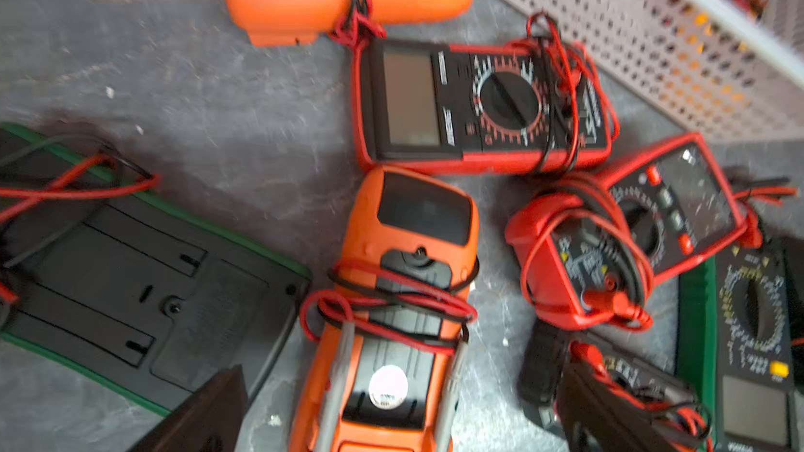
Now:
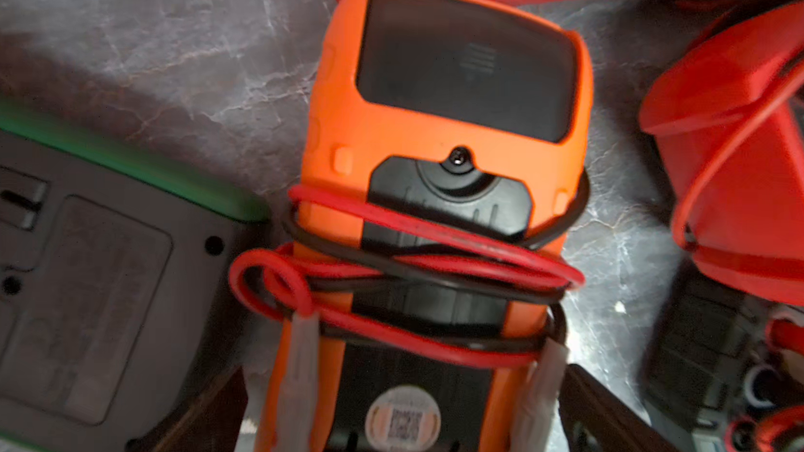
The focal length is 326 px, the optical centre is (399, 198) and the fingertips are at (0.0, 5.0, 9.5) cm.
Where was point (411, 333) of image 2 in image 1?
[396, 333]
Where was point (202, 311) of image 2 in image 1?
[280, 327]
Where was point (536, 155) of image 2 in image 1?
[453, 251]
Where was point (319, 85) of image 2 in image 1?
[357, 213]
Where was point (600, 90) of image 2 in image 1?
[490, 218]
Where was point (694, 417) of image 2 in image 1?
[539, 398]
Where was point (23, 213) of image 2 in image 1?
[189, 267]
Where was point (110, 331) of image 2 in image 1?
[226, 337]
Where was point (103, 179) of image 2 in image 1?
[237, 251]
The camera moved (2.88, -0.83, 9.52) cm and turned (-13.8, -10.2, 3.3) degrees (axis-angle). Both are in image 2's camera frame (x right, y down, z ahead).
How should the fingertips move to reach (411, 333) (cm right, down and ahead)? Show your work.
Same point in image 1: (396, 333)
Lens distortion: small, but non-square pixels can throw off triangulation
Estimated depth ≈ 7.9 cm
Right of the camera ≈ 0.3 cm
Down from the camera ≈ 3.1 cm
Offset = (right, down, depth) - fingertips = (0.3, 3.1, 7.9) - (0.0, 5.0, 9.5) = (0.3, -1.9, -1.6) cm
If I closed now, would that point be between the fingertips? no
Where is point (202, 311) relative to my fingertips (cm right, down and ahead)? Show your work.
Same point in image 1: (280, 327)
Lens distortion: small
Without the rotation = (280, 327) rotated by (13.8, 10.2, -3.3) degrees = (352, 243)
Shift in x = 352 - 202 = 150 px
Pixels from centre = 352 - 399 = -47 px
Depth = (focal length × move right - pixels from centre × move ahead) / shift = (326 × 2.88 - (-47) × 9.52) / 150 = (938.88 - (-447.44)) / 150 = 1386.32 / 150 = 9.2 cm
Right of the camera ≈ -5.6 cm
Down from the camera ≈ 3.0 cm
Offset = (right, down, depth) - fingertips = (-5.6, 3.0, 9.2) - (0.0, 5.0, 9.5) = (-5.6, -2.0, -0.3) cm
If I closed now, would that point be between the fingertips? no
